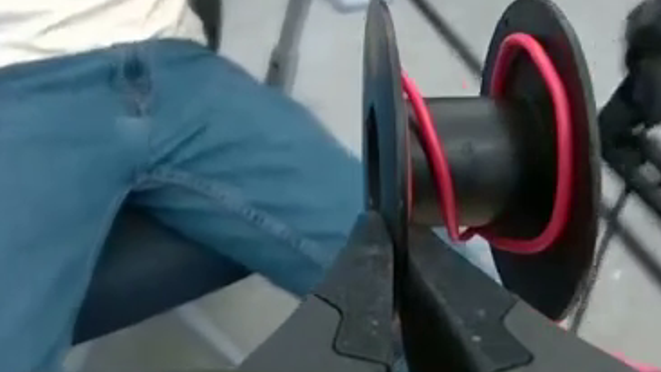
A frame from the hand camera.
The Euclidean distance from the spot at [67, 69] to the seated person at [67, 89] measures 24 millimeters.
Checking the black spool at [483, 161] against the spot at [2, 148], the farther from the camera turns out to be the spot at [2, 148].
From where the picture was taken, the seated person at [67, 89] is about 642 millimeters away.
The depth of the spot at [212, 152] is 689 millimeters.
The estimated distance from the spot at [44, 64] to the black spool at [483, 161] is 643 millimeters.
